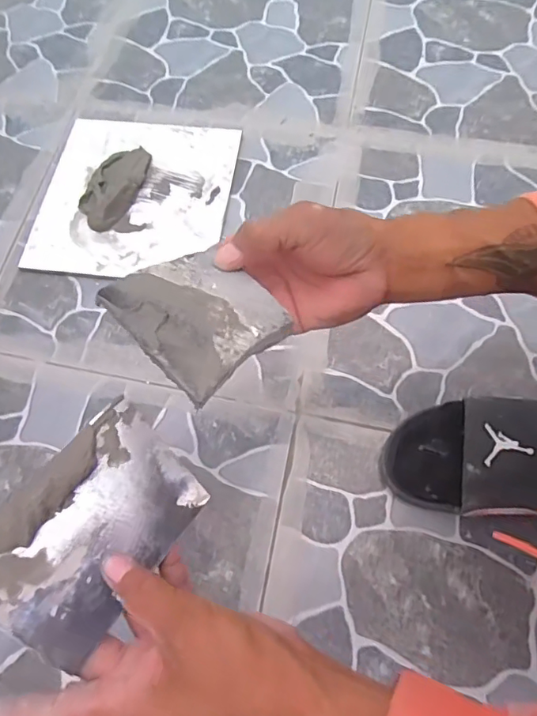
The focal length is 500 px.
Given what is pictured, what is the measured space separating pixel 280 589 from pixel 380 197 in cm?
45.8

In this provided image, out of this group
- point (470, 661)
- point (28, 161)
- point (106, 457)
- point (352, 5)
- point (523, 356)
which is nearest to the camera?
point (106, 457)

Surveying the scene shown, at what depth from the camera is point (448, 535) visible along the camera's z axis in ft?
1.637

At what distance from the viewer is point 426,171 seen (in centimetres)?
64.5

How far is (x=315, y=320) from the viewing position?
336 mm

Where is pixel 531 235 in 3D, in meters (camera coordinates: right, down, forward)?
(0.164, -0.077, 0.324)

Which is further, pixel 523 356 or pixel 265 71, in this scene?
pixel 265 71

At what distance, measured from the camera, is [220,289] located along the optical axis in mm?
290

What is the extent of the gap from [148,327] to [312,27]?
68.0cm

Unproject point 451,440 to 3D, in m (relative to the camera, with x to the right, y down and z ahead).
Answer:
(0.167, 0.075, 0.484)

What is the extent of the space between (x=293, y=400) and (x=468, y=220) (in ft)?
0.892

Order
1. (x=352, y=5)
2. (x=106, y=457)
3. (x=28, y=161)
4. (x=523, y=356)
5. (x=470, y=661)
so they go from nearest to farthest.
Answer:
(x=106, y=457) → (x=470, y=661) → (x=523, y=356) → (x=28, y=161) → (x=352, y=5)

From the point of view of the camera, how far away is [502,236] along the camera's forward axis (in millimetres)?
326

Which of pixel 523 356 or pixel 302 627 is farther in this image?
pixel 523 356

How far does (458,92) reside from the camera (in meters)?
0.688

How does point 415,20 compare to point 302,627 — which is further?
point 415,20

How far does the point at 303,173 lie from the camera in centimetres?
64.3

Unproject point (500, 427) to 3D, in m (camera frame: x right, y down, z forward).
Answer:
(0.206, 0.062, 0.472)

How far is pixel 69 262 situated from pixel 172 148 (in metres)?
0.206

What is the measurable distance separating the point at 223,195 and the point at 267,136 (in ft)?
0.364

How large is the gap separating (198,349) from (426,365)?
0.365 meters

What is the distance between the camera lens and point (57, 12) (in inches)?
29.28

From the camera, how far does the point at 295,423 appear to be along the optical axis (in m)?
0.536
